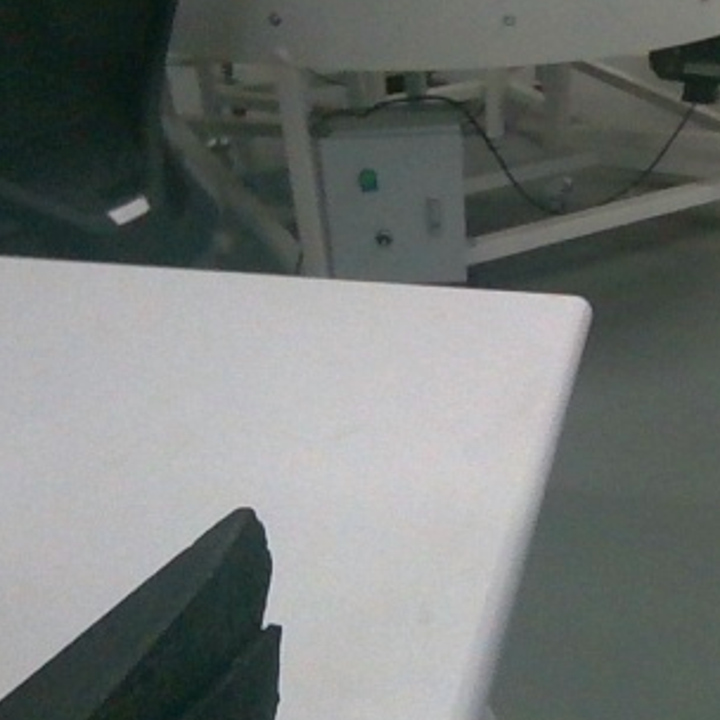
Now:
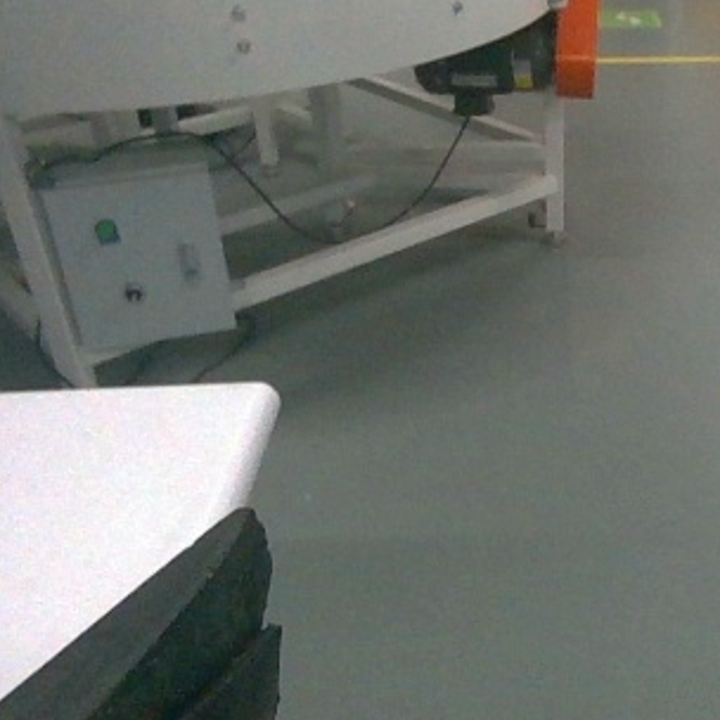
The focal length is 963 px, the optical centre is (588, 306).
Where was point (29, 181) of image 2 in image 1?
[310, 129]
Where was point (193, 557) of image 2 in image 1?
on the gripper
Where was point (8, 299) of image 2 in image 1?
[271, 236]
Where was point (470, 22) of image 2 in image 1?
[714, 11]
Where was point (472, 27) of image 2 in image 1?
[715, 16]
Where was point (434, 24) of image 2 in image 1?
[681, 11]
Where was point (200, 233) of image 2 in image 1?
[446, 190]
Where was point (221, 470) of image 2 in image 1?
[550, 362]
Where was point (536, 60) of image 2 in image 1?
out of view
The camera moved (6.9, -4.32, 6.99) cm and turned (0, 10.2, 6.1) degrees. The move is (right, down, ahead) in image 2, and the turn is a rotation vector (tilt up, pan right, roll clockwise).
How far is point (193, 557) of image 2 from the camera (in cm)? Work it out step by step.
Match in image 1: it moves with the camera, so can't triangulate
Depth ≈ 8.9 cm
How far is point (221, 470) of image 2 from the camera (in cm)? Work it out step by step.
Match in image 1: (550, 362)
Lens distortion: small
Without the rotation = (550, 362) rotated by (0, -10.2, -6.1) degrees = (382, 376)
Shift in x = 382 - 221 = 161 px
Pixels from centre = 382 - 588 = -206 px
Depth = (focal length * move right - pixels from centre * move ahead) / shift = (963 * 6.9 - (-206) * 6.99) / 161 = (6644.7 - (-1439.94)) / 161 = 8084.64 / 161 = 50.2 cm
